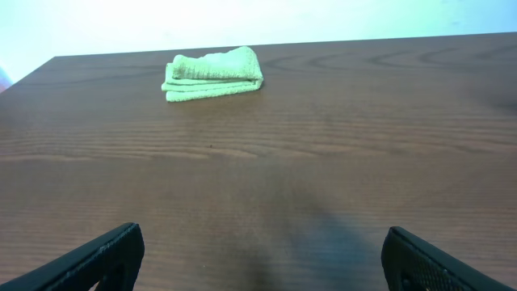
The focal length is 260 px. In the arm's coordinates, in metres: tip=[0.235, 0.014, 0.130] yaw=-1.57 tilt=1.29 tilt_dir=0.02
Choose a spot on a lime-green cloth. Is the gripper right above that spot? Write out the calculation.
Lime-green cloth: pixel (220, 73)
Spot straight below the gripper: below the image
Error right in the image ≈ -0.073 m
Error up in the image ≈ 0.339 m
Image right, in the arm's axes = (cos(yaw), sin(yaw)) = (cos(-1.57), sin(-1.57)) = (0.001, -1.000)
Image up, in the arm's axes = (-sin(yaw), cos(yaw)) = (1.000, 0.001)
Move = error right · image right + error up · image up = -0.073 · (0.001, -1.000) + 0.339 · (1.000, 0.001) = (0.339, 0.073) m
Target = tip + move = (0.235, 0.014) + (0.339, 0.073) = (0.574, 0.087) m
Length of the move = √(0.339² + 0.073²) = 0.347 m
Lined up (within 0.02 m)? 0.347 ≥ 0.02, so no
